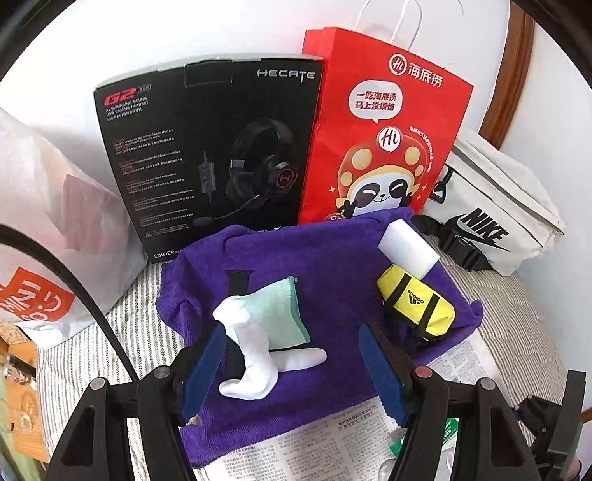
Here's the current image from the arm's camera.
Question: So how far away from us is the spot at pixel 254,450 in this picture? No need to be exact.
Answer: Somewhere near 0.15 m.

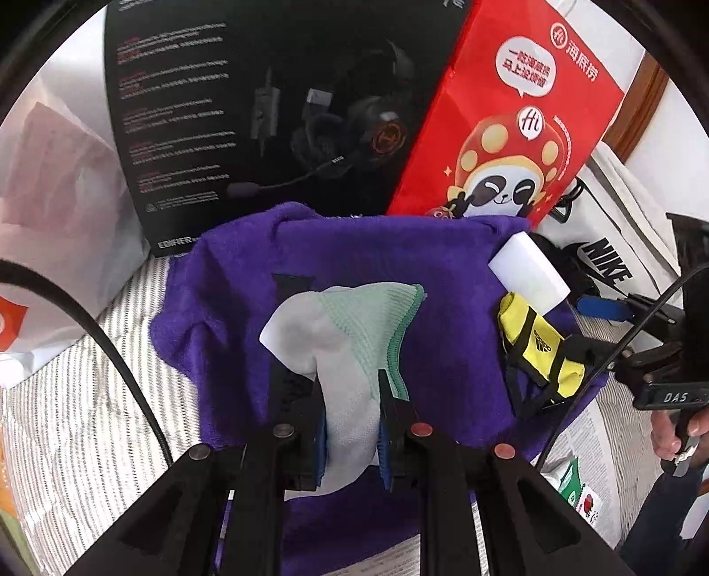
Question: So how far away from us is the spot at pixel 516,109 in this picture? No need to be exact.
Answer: Somewhere near 0.16 m.

